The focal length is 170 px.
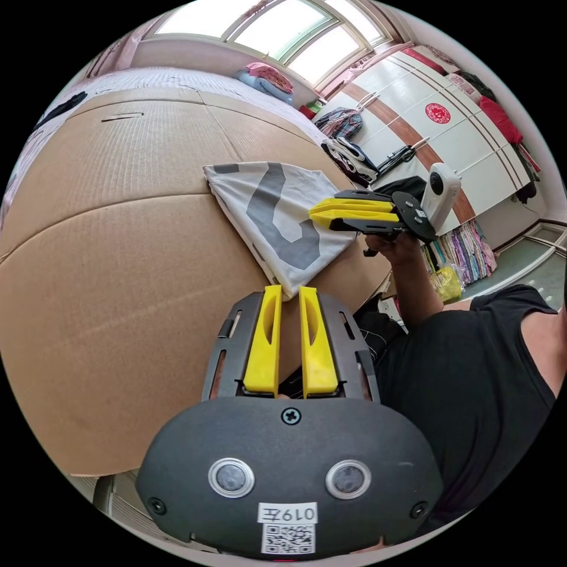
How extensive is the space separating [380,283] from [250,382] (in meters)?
0.483

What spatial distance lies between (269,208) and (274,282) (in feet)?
0.380

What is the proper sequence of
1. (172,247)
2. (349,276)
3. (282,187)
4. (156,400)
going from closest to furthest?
1. (156,400)
2. (172,247)
3. (282,187)
4. (349,276)

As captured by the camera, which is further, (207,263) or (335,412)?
(207,263)

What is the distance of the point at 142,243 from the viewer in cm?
13.0

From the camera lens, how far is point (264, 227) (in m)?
0.215

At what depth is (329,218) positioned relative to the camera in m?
0.181

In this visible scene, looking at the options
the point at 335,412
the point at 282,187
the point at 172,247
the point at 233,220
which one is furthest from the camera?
the point at 282,187

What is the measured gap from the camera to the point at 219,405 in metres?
0.047

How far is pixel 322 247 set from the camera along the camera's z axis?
29.4cm

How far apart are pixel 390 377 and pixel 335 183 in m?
0.632

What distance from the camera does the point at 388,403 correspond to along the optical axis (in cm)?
18.5

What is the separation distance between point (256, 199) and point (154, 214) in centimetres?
14.2

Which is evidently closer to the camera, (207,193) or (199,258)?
(199,258)

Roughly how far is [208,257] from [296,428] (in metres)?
0.179

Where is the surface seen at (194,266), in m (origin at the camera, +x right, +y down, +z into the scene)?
(-0.098, -0.022, 0.161)

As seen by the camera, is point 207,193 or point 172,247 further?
point 207,193

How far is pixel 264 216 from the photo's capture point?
22.3cm

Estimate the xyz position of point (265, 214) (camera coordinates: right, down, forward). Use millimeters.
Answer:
(-30, -105, 225)

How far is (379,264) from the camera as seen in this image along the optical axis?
0.501 meters

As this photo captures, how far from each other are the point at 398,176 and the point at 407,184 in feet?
0.664

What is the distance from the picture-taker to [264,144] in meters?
0.364

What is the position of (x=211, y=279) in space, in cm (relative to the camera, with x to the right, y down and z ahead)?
(-8.1, -0.8, 16.9)
